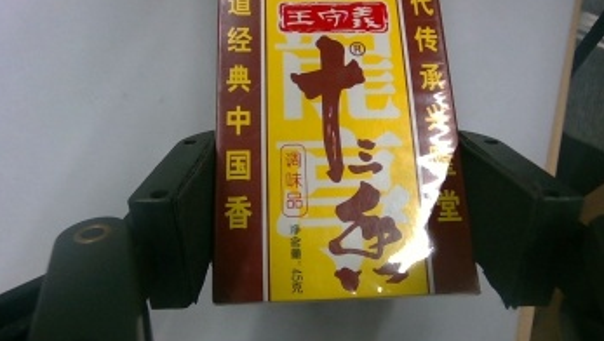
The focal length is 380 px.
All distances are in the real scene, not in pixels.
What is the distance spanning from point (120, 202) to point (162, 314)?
3.8cm

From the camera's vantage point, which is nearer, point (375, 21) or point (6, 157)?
point (375, 21)

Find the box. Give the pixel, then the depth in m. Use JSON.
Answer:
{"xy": [338, 131], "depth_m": 0.084}

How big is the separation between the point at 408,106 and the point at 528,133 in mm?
85

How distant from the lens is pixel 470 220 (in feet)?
0.259

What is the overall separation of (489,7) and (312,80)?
0.398 feet

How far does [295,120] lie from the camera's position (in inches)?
3.36

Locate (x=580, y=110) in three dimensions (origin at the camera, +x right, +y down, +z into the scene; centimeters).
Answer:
(75.4, -16.3, 99.8)

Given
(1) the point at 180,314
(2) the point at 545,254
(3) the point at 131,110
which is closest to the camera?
(2) the point at 545,254

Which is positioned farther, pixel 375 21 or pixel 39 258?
pixel 39 258

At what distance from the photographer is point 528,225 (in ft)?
0.201

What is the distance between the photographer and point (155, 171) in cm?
7.3

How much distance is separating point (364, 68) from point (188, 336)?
9.1 centimetres

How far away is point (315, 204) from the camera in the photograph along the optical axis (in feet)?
0.260

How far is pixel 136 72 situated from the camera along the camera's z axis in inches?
5.57

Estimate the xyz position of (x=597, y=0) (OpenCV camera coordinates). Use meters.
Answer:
(0.895, -0.513, 1.118)

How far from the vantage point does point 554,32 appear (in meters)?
0.162

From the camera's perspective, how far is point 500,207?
69 mm
